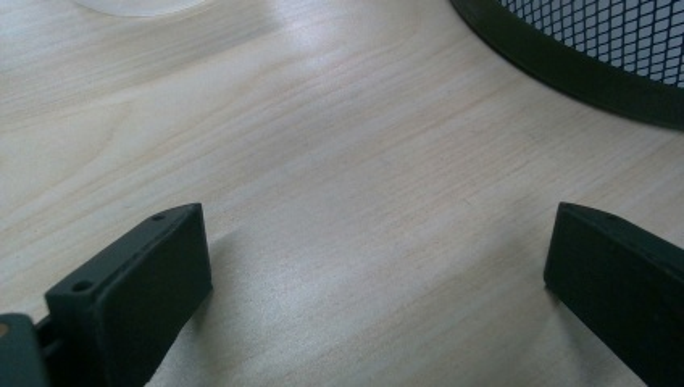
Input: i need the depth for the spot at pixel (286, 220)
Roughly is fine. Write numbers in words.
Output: Eleven centimetres.
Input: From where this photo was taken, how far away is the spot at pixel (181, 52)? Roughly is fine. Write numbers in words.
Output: Fourteen centimetres.
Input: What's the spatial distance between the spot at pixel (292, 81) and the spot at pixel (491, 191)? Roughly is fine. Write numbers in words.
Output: Eight centimetres.
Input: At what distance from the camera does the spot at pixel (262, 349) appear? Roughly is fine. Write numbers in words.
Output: Nine centimetres.
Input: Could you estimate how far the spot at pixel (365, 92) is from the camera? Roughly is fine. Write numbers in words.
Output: Thirteen centimetres.
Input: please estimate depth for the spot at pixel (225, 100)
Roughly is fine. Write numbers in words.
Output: Thirteen centimetres.
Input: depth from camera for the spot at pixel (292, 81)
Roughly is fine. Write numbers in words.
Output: Thirteen centimetres.
